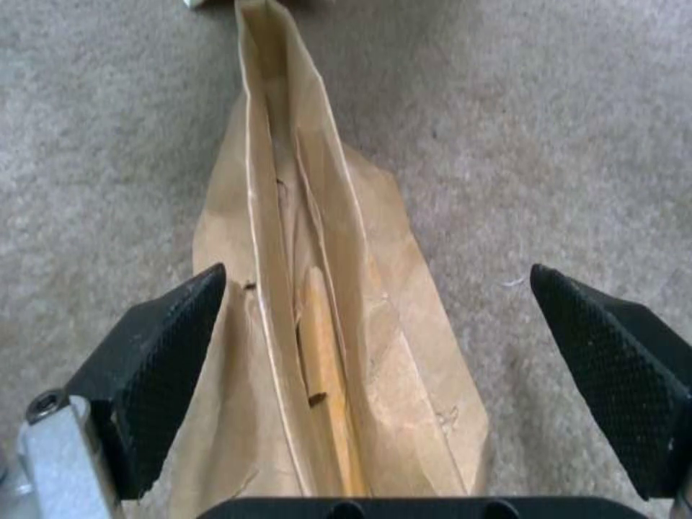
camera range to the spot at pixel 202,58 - 22 centimeters.
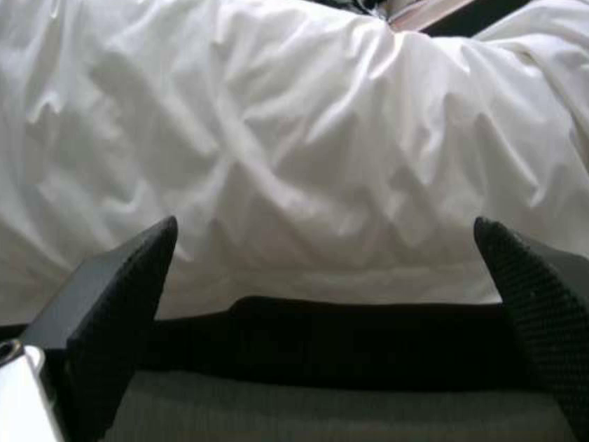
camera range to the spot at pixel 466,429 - 47 centimeters.
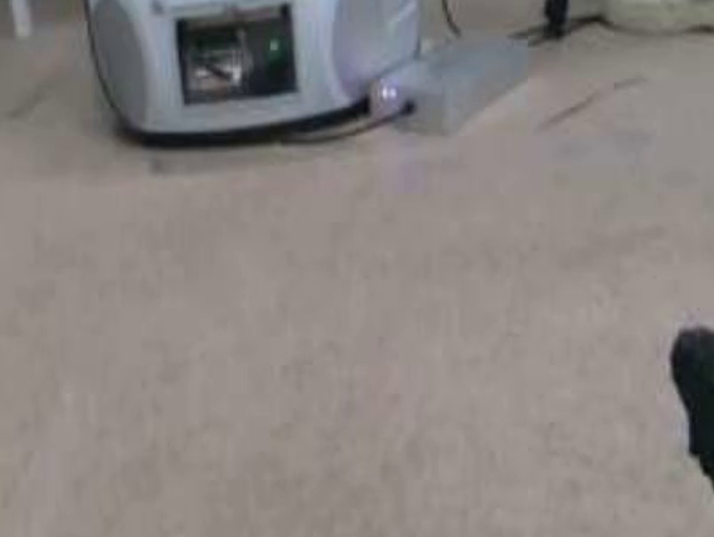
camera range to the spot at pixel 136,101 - 113 centimeters.
